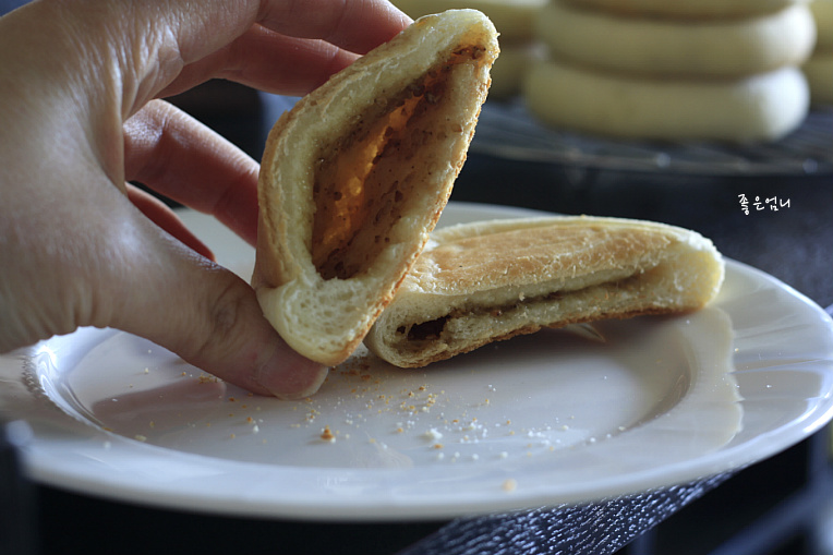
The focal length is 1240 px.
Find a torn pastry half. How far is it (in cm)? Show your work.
Location: (539, 281)
Opposite edges: (382, 314), (719, 252)
Size in the image = √((719 - 382)² + (314 - 252)²) = 343 px
Real size ≈ 9.0 cm
Depth = focal length × real size / size in the image = 1240 × 9.0 / 343 = 32.5 cm
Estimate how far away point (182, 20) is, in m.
0.266
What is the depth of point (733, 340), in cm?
31.7
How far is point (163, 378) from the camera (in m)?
0.304
